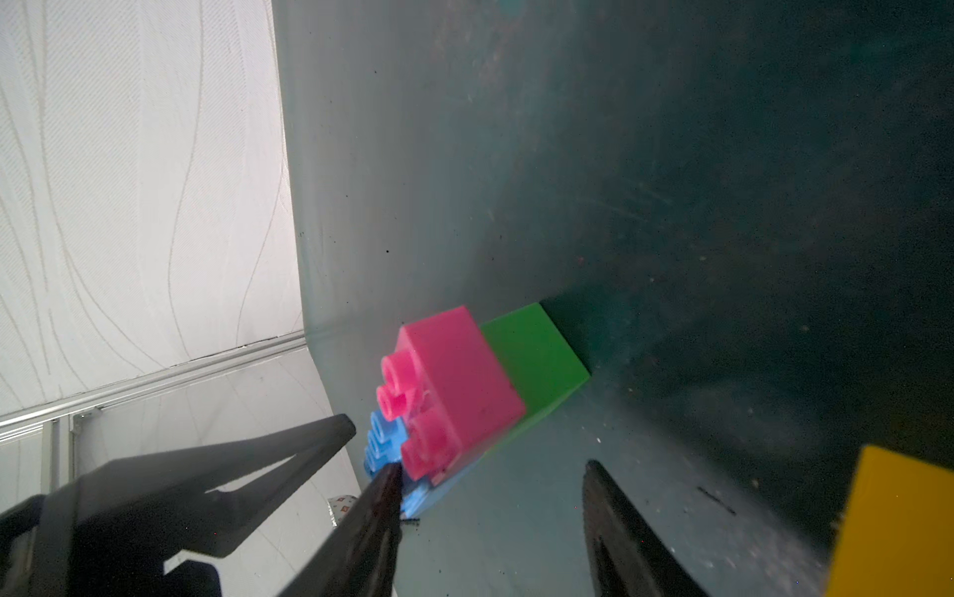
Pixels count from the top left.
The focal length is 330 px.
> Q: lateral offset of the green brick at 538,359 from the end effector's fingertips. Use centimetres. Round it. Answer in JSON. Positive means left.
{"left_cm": -2}
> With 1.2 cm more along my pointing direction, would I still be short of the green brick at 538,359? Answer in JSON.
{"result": true}
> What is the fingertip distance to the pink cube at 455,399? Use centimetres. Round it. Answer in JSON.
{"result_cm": 3}
